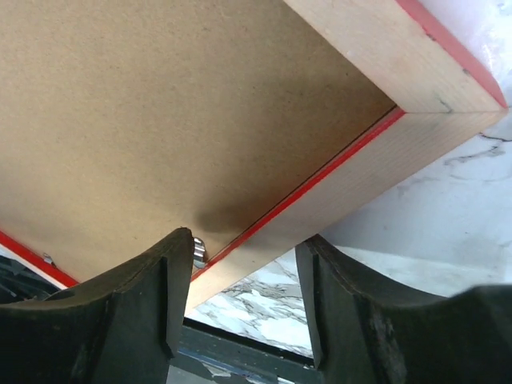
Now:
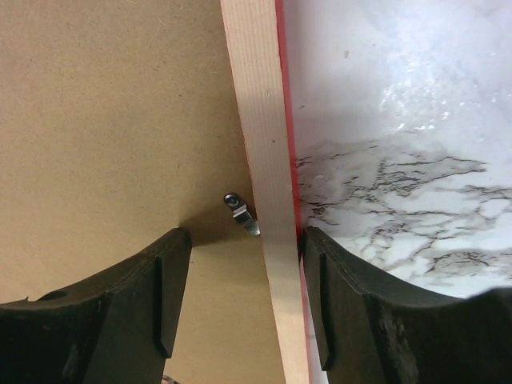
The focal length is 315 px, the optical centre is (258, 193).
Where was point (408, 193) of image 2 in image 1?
out of view
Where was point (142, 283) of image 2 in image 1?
on the gripper
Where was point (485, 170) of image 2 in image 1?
out of view
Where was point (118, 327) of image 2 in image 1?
on the gripper
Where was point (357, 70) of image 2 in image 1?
out of view
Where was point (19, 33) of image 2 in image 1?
out of view
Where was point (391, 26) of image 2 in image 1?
out of view
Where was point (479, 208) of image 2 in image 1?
out of view
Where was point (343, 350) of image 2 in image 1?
on the gripper
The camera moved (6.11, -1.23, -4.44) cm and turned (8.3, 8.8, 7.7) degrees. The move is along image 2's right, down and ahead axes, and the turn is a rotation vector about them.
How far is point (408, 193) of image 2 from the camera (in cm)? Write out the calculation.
Match in image 1: out of view, so can't triangulate
Depth by eye ≈ 13.3 cm
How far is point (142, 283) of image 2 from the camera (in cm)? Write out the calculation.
Match in image 1: it moves with the camera, so can't triangulate
Depth by eye ≈ 8.8 cm
